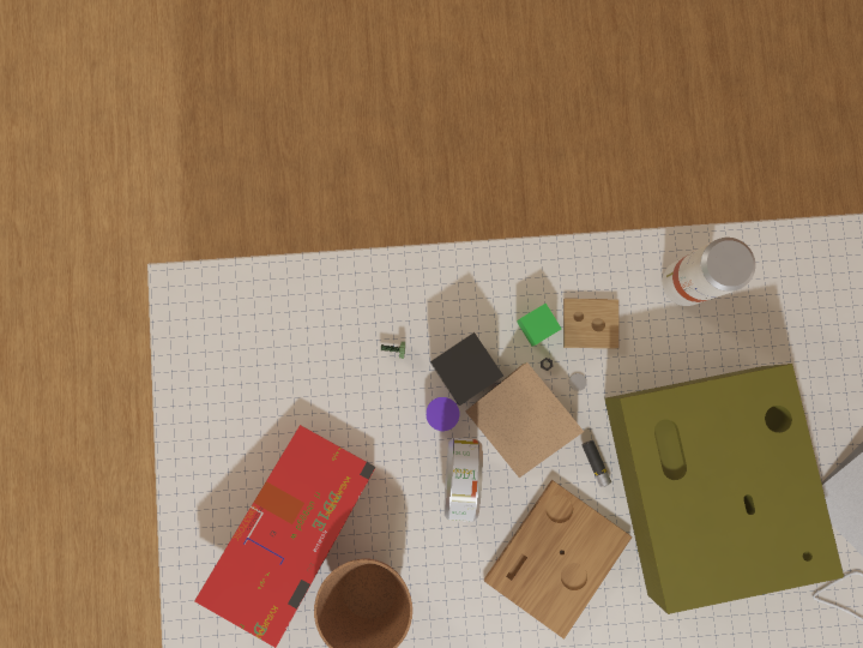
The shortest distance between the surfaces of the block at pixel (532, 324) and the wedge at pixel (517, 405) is 22 millimeters.
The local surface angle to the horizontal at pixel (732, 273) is 0 deg.
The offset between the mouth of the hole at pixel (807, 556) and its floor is 6 millimeters.
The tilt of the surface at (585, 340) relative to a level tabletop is 0 deg.
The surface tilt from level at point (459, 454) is 43 deg.
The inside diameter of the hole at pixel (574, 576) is 29 millimeters.
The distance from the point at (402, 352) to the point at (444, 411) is 80 millimeters.
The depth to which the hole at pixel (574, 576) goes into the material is 3 millimeters.
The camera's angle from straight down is 5 deg.
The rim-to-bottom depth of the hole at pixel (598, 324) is 7 millimeters.
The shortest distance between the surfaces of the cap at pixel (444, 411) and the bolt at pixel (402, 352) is 56 millimeters.
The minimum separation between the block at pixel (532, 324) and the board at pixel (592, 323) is 7 millimeters.
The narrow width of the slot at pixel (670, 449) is 25 millimeters.
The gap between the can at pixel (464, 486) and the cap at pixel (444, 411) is 11 millimeters.
